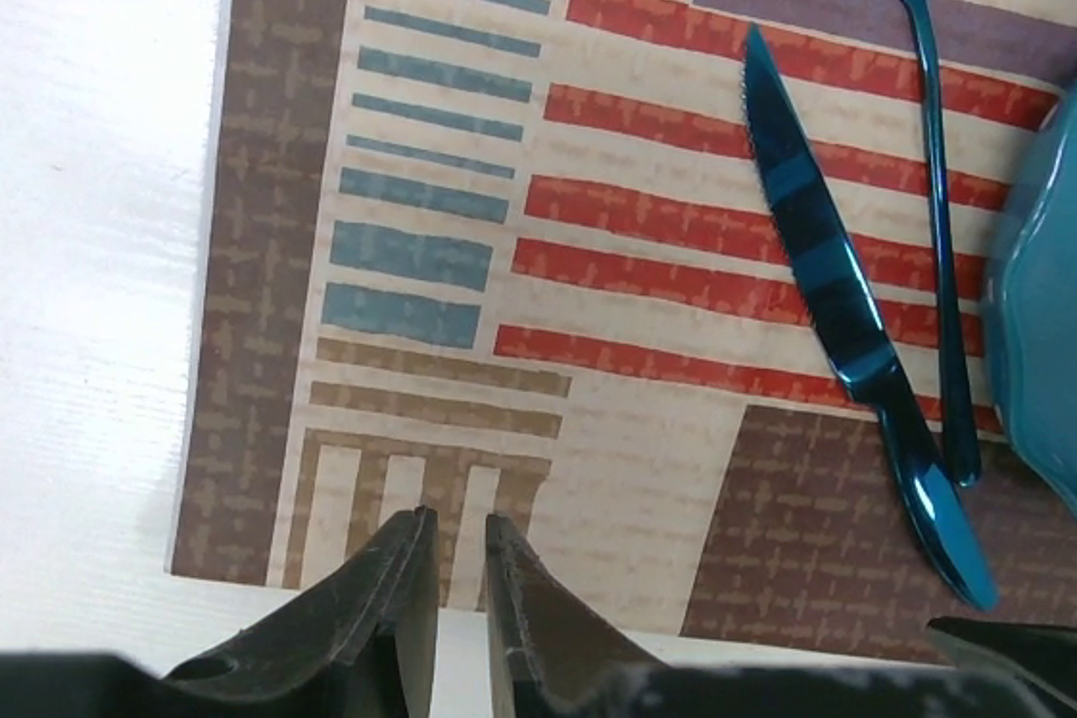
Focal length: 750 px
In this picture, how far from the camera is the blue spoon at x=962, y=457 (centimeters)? 25.4 cm from the camera.
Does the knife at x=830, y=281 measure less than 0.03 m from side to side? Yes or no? Yes.
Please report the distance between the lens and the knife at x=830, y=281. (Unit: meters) 0.228 m.
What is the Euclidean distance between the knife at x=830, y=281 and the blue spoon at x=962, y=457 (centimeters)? My estimate is 8.3 cm.
